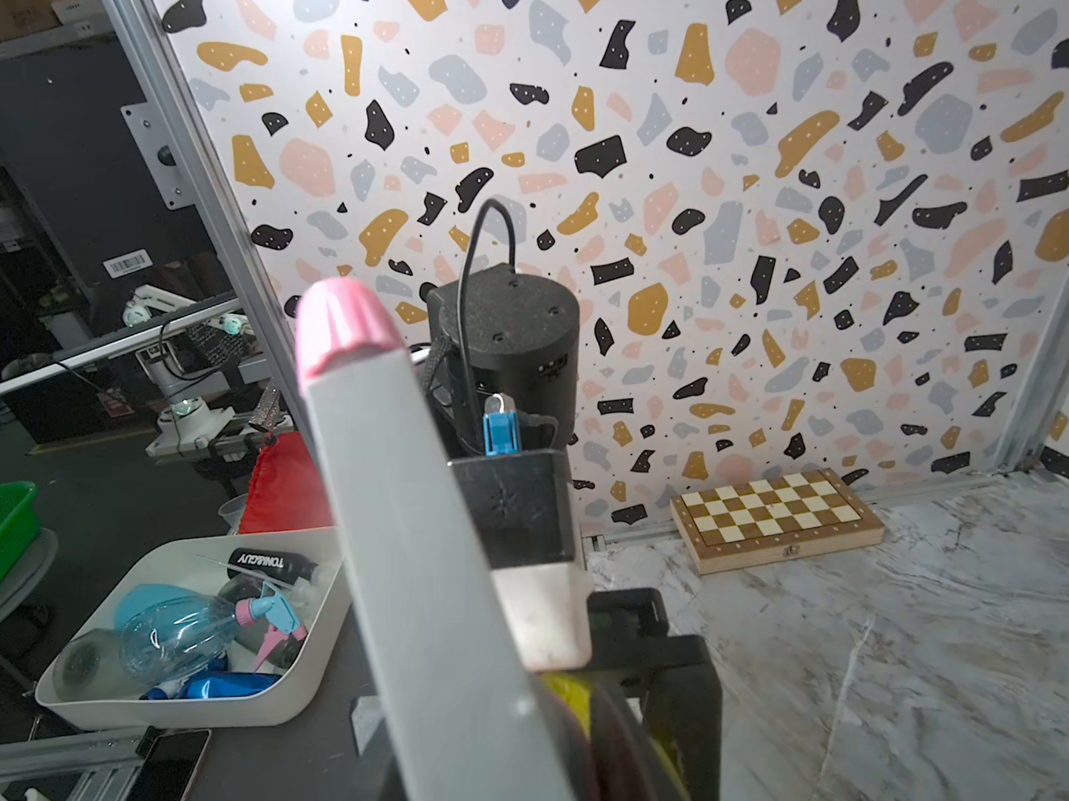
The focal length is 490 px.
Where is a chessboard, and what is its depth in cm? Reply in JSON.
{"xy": [788, 516], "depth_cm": 67.9}
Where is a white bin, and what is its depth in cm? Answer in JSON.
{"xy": [173, 565], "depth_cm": 77.2}
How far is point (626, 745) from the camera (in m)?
0.075
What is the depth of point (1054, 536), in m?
0.616
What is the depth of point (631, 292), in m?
0.642
